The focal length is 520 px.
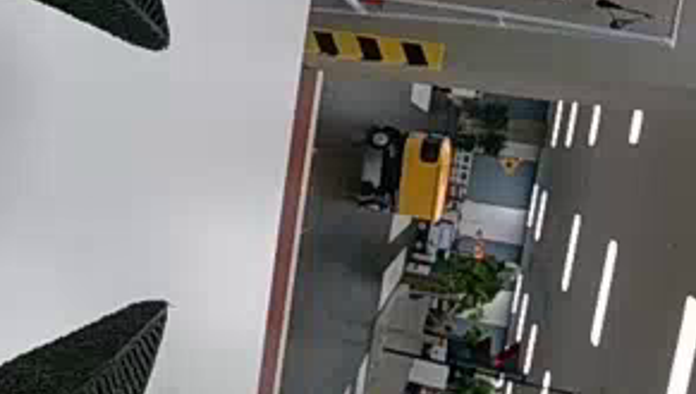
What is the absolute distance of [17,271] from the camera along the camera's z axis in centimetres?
27.5

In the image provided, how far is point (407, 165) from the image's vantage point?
14.867ft

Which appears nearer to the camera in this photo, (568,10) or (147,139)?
(147,139)

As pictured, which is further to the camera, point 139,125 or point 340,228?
point 340,228

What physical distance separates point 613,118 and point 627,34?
592.9 cm

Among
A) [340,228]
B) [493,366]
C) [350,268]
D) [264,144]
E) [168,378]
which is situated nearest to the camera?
[168,378]

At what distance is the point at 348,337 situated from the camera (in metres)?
5.18

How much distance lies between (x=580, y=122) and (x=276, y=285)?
310.55 inches

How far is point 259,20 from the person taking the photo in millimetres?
474

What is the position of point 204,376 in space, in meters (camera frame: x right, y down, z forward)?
(-0.135, 0.169, 0.500)

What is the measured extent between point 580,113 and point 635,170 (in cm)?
390.1

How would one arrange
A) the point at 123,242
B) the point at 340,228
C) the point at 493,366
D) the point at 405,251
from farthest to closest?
the point at 405,251
the point at 493,366
the point at 340,228
the point at 123,242

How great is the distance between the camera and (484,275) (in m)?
9.27

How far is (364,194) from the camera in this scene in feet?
15.64

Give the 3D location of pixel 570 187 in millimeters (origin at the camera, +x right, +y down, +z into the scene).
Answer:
(4023, -174, 9182)

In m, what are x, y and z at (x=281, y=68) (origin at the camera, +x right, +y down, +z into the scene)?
(-0.069, -0.134, 0.535)

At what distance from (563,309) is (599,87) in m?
7.07

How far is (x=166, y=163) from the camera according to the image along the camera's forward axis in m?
0.38

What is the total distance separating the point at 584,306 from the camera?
6943mm

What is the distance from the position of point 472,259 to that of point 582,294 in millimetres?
2705

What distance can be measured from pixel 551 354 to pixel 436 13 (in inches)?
310.38

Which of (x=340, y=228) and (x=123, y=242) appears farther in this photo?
(x=340, y=228)

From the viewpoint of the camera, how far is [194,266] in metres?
0.45
